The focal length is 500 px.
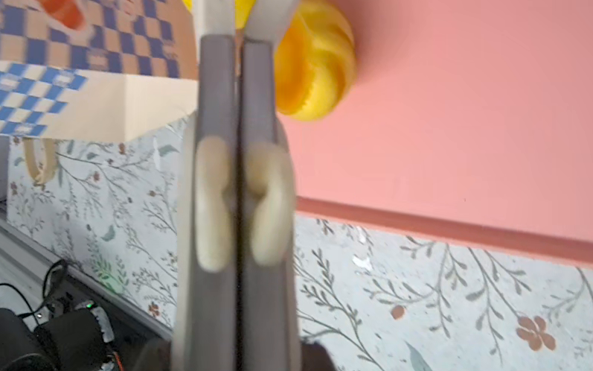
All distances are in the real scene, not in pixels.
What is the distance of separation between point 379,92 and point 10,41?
219 millimetres

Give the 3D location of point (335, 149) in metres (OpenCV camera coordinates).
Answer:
(0.025, -0.025, 0.352)

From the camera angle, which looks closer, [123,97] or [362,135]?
[362,135]

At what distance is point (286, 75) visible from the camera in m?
0.302

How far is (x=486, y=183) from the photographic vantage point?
0.300 meters

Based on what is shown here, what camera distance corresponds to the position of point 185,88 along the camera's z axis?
1.264 ft

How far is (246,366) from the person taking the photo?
76 millimetres

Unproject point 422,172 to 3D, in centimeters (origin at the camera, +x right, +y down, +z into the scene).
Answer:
(7.5, -1.0, 32.1)

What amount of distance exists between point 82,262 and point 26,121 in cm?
27.4

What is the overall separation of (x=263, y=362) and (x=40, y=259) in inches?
24.99

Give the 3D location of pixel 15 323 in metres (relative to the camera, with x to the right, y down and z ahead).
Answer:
(-0.261, 0.117, 0.463)

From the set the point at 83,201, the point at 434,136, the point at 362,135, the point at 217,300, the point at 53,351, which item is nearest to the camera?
the point at 217,300

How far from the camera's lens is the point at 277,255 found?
78 mm

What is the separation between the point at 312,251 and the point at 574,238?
16.5 centimetres

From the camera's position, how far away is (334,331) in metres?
0.381

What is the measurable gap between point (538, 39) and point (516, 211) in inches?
3.45

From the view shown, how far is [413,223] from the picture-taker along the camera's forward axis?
32.8 centimetres

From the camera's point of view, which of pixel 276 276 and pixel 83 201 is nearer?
pixel 276 276

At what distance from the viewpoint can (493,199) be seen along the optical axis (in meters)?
0.300

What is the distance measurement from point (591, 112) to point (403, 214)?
0.380ft

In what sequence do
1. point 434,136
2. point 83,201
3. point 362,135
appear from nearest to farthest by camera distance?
1. point 434,136
2. point 362,135
3. point 83,201

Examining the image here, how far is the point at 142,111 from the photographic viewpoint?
1.334 ft
